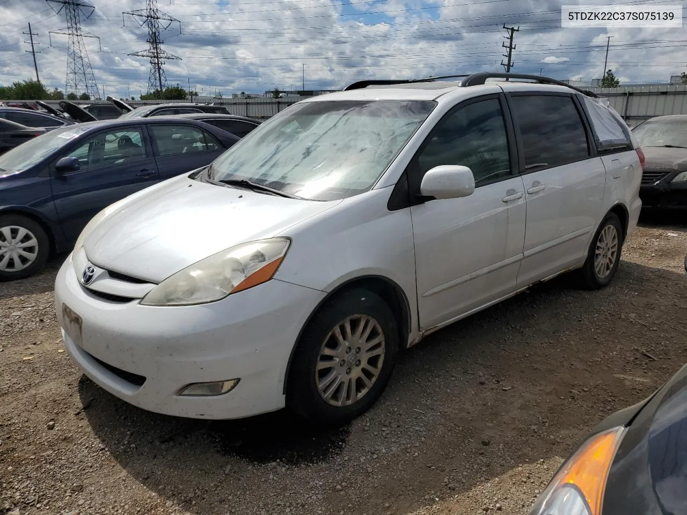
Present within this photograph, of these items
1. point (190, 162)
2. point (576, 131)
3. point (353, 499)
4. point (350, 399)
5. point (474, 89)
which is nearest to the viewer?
point (353, 499)

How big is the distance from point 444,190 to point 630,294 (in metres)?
2.88

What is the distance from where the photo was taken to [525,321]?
4.12 metres

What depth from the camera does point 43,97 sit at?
207ft

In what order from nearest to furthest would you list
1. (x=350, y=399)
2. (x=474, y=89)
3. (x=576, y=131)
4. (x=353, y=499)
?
1. (x=353, y=499)
2. (x=350, y=399)
3. (x=474, y=89)
4. (x=576, y=131)

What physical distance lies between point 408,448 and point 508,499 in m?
0.53

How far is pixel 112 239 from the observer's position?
285 centimetres

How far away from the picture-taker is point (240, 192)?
10.1ft

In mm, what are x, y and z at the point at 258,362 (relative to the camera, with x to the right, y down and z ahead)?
(-377, 468, 2338)

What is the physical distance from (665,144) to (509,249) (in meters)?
6.61

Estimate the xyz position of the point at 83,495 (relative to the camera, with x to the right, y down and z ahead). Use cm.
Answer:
(-115, 105, 232)

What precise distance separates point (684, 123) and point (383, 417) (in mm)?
8467

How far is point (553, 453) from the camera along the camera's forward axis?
2.62 metres

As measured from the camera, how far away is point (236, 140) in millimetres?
6848

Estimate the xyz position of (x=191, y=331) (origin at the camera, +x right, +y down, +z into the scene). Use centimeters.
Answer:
(-65, 31, 225)

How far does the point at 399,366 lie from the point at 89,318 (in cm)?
188

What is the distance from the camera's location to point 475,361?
11.5 feet

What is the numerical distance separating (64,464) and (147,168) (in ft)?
13.5

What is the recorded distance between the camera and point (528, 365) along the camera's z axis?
137 inches

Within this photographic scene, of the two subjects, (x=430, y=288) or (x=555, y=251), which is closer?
(x=430, y=288)

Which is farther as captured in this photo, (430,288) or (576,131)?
(576,131)

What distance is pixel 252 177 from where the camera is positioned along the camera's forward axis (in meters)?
3.28

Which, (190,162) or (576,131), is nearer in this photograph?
(576,131)
